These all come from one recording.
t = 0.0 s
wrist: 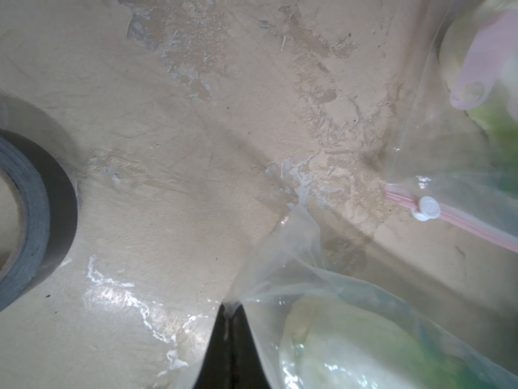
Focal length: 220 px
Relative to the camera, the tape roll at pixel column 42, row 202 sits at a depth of 104 millimeters.
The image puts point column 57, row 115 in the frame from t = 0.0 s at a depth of 124 millimeters.
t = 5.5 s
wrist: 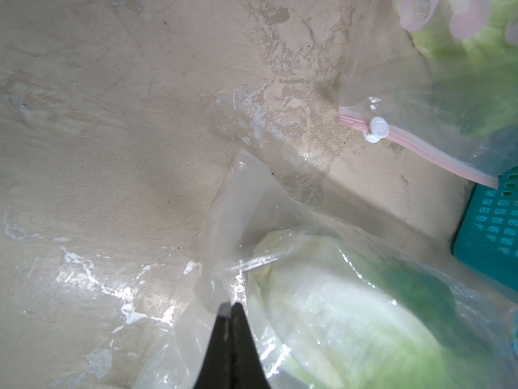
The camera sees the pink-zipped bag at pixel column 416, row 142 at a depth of 185 millimeters.
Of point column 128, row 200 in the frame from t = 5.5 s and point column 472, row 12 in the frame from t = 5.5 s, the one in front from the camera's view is point column 128, row 200 in the frame from t = 5.5 s.
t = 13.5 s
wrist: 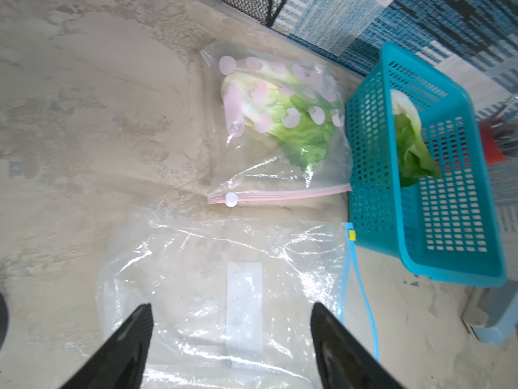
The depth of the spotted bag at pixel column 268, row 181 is 313 millimeters.
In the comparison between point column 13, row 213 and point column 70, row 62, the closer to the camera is point column 13, row 213.
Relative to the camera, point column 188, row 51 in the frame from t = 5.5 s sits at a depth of 135 millimeters.
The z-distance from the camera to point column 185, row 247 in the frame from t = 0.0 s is 155 millimeters.
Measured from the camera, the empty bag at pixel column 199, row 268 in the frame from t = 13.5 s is 273 millimeters away.
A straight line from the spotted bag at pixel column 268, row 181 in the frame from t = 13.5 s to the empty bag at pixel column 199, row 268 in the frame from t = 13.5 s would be 143 millimeters long.
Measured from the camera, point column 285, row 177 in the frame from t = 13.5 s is 324 millimeters away.
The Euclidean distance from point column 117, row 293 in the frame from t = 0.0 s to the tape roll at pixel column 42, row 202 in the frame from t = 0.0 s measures 73 millimeters.
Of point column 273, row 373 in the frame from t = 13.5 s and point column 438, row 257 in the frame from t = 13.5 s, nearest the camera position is point column 273, row 373 in the frame from t = 13.5 s.
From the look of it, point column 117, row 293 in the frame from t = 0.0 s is 142 millimeters from the camera.
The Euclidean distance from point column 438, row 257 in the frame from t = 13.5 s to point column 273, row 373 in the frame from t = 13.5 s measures 380 millimeters.
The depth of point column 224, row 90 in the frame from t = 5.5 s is 150 millimeters.
